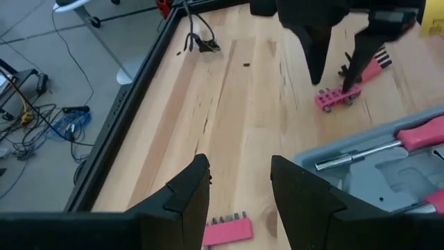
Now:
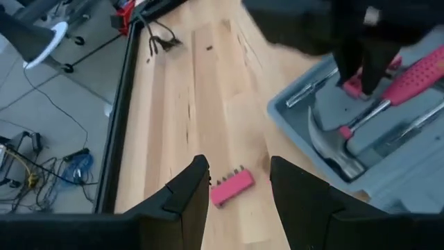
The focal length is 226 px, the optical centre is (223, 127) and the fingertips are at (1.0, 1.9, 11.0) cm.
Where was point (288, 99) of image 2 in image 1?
[318, 161]
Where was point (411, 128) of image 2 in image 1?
out of view
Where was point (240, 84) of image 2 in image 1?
[268, 118]
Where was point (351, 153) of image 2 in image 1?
out of view
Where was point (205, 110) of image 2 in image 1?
[223, 131]
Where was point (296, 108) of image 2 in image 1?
[324, 174]
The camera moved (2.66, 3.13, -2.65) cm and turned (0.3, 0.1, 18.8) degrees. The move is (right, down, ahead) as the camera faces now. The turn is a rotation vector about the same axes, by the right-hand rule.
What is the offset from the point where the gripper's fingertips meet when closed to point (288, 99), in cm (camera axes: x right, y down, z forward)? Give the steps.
Match in image 1: (318, 161)
Lens distortion: small
Without the rotation = (318, 161) rotated by (-0.3, -0.1, -18.8) degrees = (324, 130)
Parallax in x = 324 - 288 = 36 px
Pixels from centre = 324 - 223 = 101 px
Depth = (focal length × move right - pixels from centre × move ahead) / parallax = (226 × 2.66 - 101 × (-2.65)) / 36 = (601.16 - (-267.65)) / 36 = 868.81 / 36 = 24.1 cm
Right of the camera = (x - centre x) × depth / focal length = (288 - 223) × 24.1 / 226 = 6.9 cm
Down from the camera = (y - centre y) × depth / focal length = (99 - 127) × 24.1 / 226 = -3.0 cm
From the fingertips = (right, down, depth) - fingertips = (6.9, -3.0, 24.1) - (1.0, 1.9, 11.0) = (5.9, -4.9, 13.1) cm
Between the fingers? no
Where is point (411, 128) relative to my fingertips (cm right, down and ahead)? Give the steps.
Match in image 1: out of view, so can't triangulate
Depth by eye ≈ 17.8 cm
Right of the camera ≈ 15.1 cm
Down from the camera ≈ 0.1 cm
From the fingertips = (right, down, depth) - fingertips = (15.1, 0.1, 17.8) - (1.0, 1.9, 11.0) = (14.1, -1.8, 6.8) cm
Between the fingers? no
